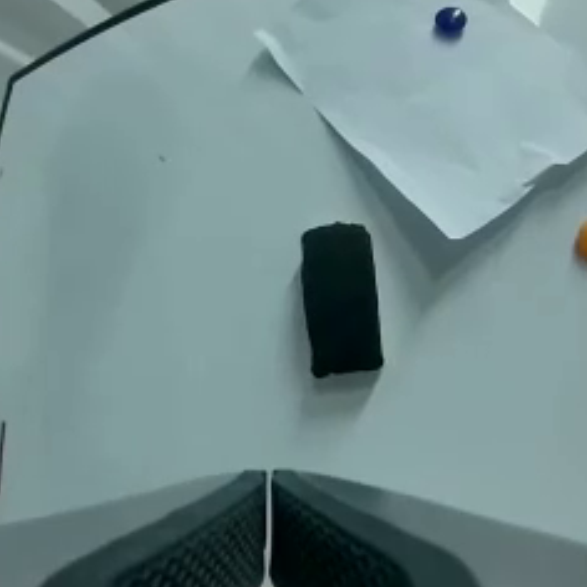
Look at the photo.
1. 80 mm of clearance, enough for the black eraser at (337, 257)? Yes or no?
Yes
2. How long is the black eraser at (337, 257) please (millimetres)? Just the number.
108
